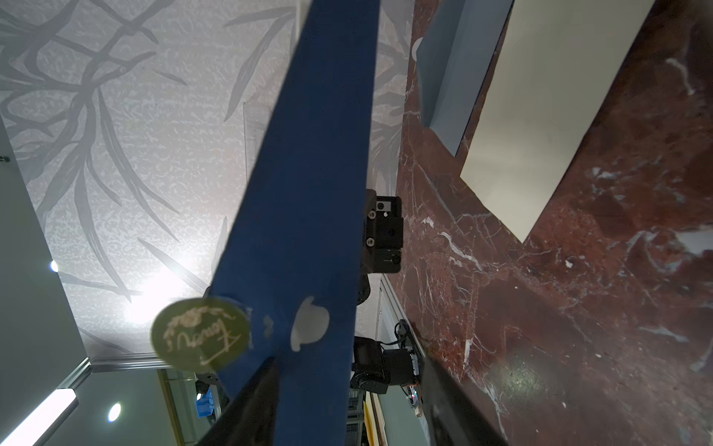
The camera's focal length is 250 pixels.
1. What's the depth of the surface at <554, 322> in this frame? A rough figure will do. Don't use digits.
Nine inches.
2. What's the depth of the surface at <484, 379> in this frame? A rough figure will do. Don't use digits.
Thirteen inches.
3. What's the depth of the surface at <268, 364> in this frame? A rough figure will do. Don't use digits.
Three inches.
4. What's the depth of the surface at <592, 244> in this frame? A rough figure will do. Don't use digits.
Eight inches.
5. What's the depth of the surface at <496, 19> in this frame? A rough figure will do. Don't use digits.
Twelve inches.
6. What's the depth of the surface at <552, 380> in this frame? A rough figure will do. Don't use digits.
Nine inches.
7. For this image, determine the depth of the surface at <207, 49>. A rough figure will do. Don't use digits.
Twenty-three inches.
8. Could you tell me how far apart the surface at <484, 379> and the surface at <592, 244> really are? A rough figure will do. Don't use digits.
Eight inches.
